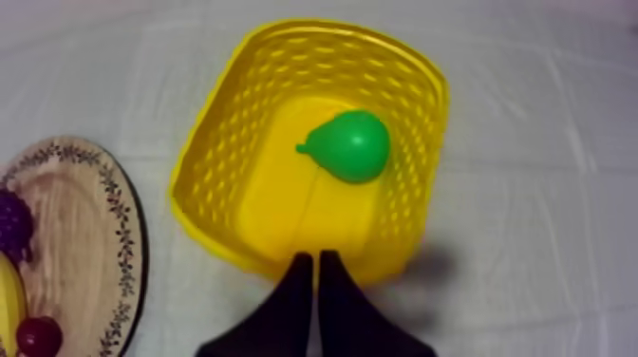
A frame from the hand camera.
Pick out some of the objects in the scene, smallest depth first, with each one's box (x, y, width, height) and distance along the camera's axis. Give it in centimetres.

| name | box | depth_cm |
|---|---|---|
| decorated wooden plate | [0, 137, 146, 220] | 31.9 |
| green toy pear | [296, 110, 94, 73] | 32.4 |
| yellow plastic basket | [169, 20, 279, 265] | 34.9 |

